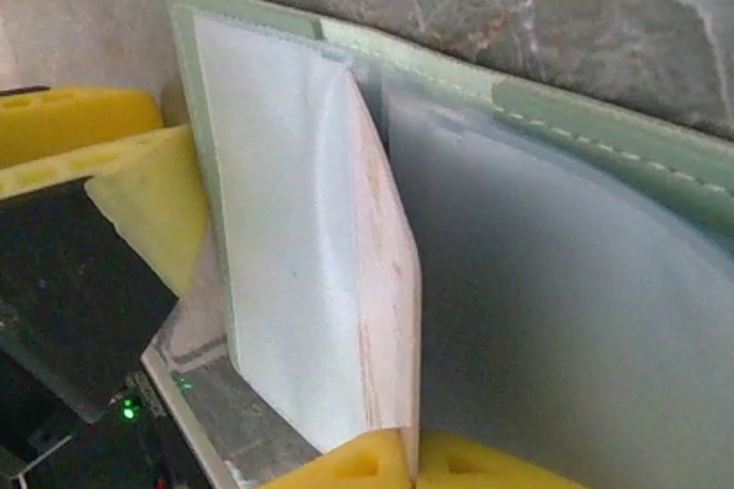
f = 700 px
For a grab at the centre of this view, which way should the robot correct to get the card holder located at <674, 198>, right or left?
Right
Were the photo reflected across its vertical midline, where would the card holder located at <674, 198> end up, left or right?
Left
